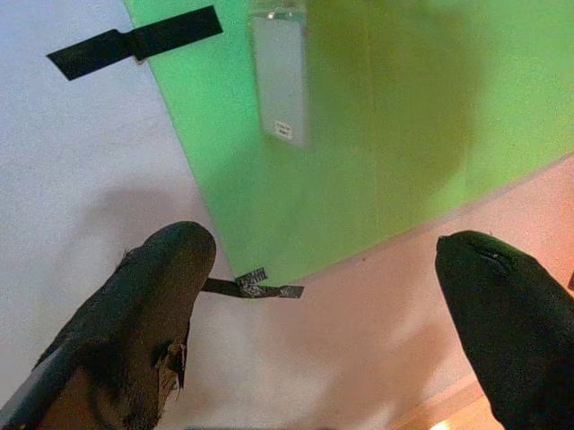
Q: Identify the one closer to the camera: the spot at (213, 208) or the spot at (207, 41). Format: JSON
A: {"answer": "spot at (207, 41)"}
Q: Identify the one closer to the camera: the spot at (51, 245) or the spot at (270, 365). Format: JSON
A: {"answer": "spot at (51, 245)"}
Q: Identify the one closer to the camera: the spot at (120, 19) or the spot at (168, 111). Format: JSON
A: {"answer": "spot at (120, 19)"}
Q: The spot at (30, 48) — depth, in centimetres? Format: JSON
A: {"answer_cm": 21.2}
Q: Estimate the real-world distance between the spot at (270, 365) and the spot at (168, 111). Use centimetres. Format: JSON
A: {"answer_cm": 34.2}
